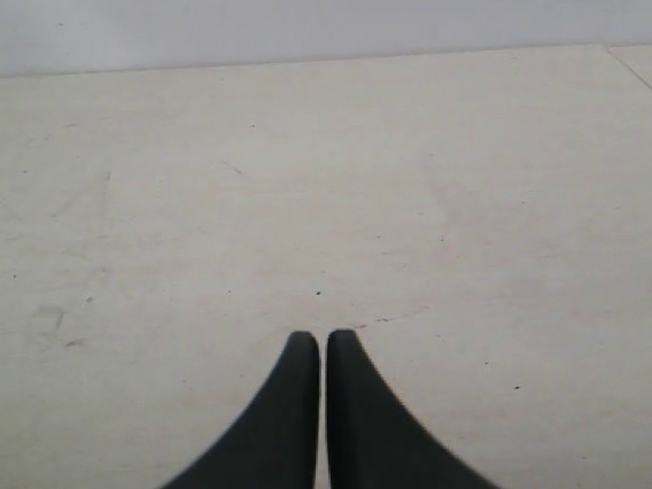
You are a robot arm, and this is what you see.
Which of the two, the spot at pixel column 188, row 339 or the spot at pixel column 84, row 72, is further from the camera?
1) the spot at pixel column 84, row 72 2) the spot at pixel column 188, row 339
1) the spot at pixel column 84, row 72

Which lies at a shorter distance from the camera: the spot at pixel column 513, row 373 or the spot at pixel column 420, row 196?
1) the spot at pixel column 420, row 196 2) the spot at pixel column 513, row 373
2) the spot at pixel column 513, row 373

Checking: how far is the spot at pixel column 38, row 486 from my camera right now?
1) 0.115 m 2) 0.180 m 3) 0.283 m
3) 0.283 m

I'm wondering how far the spot at pixel column 38, row 486 is from the spot at pixel column 513, row 373.
1) 0.251 m 2) 0.505 m
1) 0.251 m

Quick check: how far is the spot at pixel column 373, row 400 from the spot at pixel column 188, row 339?
1) 0.136 m 2) 0.280 m
2) 0.280 m

From the camera's point of view, is the spot at pixel column 271, row 163 more than 0.3 m away?
1) Yes 2) No
1) Yes

